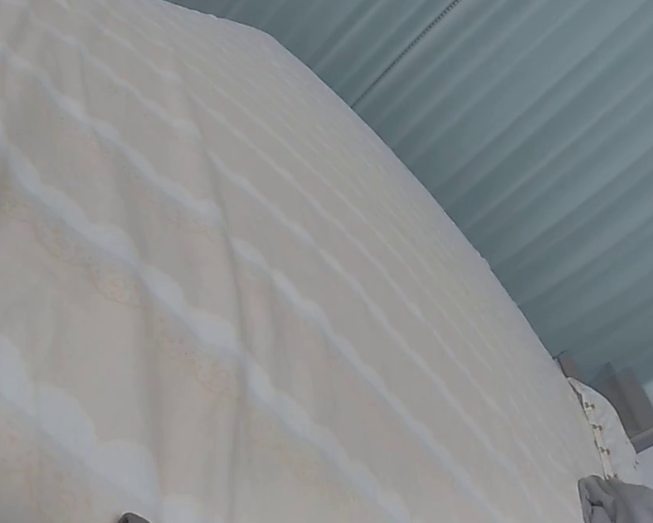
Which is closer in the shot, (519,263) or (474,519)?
(474,519)

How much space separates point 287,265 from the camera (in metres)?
0.27

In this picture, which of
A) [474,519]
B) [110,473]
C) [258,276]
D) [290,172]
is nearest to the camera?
[110,473]

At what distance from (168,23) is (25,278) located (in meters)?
0.51

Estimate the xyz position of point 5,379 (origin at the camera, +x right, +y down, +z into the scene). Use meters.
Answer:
(-0.092, 0.031, 0.091)

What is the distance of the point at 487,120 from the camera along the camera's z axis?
1429mm

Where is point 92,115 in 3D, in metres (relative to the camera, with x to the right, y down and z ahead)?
(-0.132, -0.094, 0.220)

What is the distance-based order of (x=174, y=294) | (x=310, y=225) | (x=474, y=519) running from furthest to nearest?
(x=310, y=225) → (x=474, y=519) → (x=174, y=294)

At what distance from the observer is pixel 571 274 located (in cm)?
156.9

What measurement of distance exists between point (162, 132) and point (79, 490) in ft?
0.78

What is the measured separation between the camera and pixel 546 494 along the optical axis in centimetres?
44.8

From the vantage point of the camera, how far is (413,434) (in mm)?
260

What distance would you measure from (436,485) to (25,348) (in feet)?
0.83

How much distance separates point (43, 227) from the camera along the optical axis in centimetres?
13.8

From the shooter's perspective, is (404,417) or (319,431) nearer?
(319,431)

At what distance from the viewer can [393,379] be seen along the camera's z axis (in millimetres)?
283

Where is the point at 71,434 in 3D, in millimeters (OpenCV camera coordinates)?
(-74, 49, 97)

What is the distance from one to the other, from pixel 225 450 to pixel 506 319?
0.86 meters

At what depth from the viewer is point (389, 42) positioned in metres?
1.39

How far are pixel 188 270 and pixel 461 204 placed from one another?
1473mm

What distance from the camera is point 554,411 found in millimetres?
794

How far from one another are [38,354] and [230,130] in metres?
0.29

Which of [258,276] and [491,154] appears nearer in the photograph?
[258,276]
